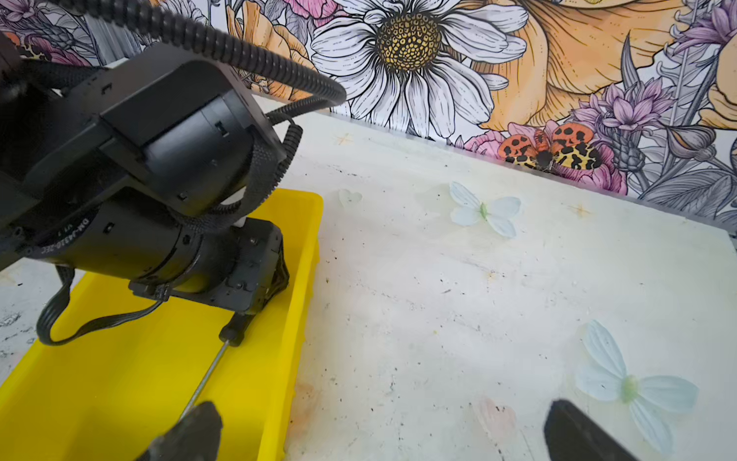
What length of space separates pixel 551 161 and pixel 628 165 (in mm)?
106

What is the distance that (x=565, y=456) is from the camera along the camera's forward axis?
0.081 meters

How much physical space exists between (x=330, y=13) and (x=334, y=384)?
50.5 centimetres

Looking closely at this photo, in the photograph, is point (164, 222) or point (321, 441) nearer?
point (164, 222)

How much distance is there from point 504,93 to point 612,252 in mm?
261

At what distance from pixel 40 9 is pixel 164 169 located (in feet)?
2.562

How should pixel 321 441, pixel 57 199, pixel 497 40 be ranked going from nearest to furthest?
1. pixel 57 199
2. pixel 321 441
3. pixel 497 40

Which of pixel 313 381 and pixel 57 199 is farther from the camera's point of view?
pixel 313 381

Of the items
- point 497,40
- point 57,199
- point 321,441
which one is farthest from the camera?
point 497,40

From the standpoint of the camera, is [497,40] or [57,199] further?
[497,40]

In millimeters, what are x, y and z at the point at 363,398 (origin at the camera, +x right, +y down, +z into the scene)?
(-4, 139, 296)

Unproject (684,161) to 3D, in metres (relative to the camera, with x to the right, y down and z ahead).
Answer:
(0.456, -0.093, 0.454)

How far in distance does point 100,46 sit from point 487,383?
0.948m

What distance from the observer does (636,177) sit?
49.5 cm

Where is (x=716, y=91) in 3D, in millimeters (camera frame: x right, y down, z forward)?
(435, -163, 391)

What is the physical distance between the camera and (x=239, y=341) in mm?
318

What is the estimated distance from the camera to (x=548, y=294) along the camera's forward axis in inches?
14.63

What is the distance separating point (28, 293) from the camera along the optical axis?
0.354 metres

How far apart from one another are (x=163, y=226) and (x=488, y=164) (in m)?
0.467

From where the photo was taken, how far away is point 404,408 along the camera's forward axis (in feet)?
0.954

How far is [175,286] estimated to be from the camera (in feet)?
0.710

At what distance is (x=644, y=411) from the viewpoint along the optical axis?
11.53 inches

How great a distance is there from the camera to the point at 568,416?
0.265 feet
